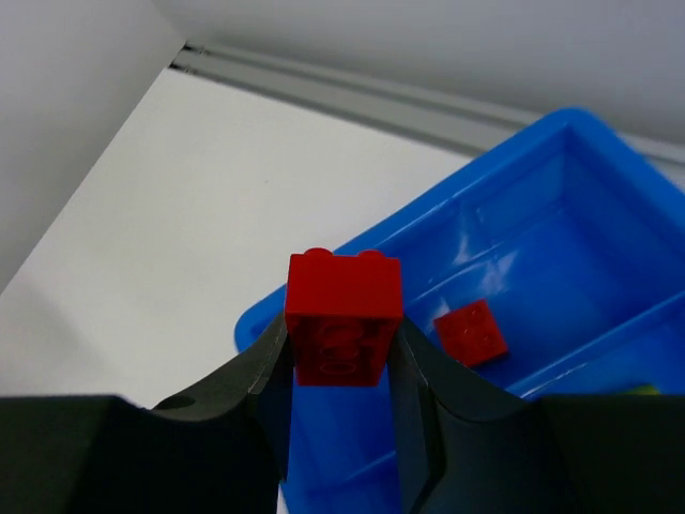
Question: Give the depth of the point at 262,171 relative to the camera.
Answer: Roughly 14.5 inches.

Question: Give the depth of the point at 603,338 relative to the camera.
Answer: Roughly 7.9 inches.

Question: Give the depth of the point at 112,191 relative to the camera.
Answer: Roughly 17.4 inches.

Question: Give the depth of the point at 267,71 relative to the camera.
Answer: Roughly 17.1 inches.

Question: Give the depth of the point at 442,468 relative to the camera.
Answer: Roughly 2.6 inches.

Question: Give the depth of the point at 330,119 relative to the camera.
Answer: Roughly 14.1 inches.

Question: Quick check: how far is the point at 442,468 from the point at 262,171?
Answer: Roughly 13.1 inches.

